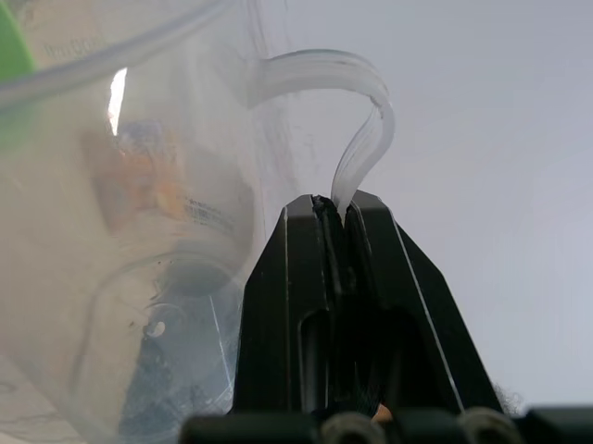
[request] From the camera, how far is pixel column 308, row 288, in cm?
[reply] around 6 cm
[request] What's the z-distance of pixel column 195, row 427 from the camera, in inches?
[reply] around 2 in
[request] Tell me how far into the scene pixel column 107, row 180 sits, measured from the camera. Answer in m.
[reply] around 0.13 m
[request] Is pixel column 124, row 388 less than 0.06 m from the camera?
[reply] no
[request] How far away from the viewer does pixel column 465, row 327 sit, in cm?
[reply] around 5 cm
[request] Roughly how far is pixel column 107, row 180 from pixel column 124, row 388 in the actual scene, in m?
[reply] around 0.07 m
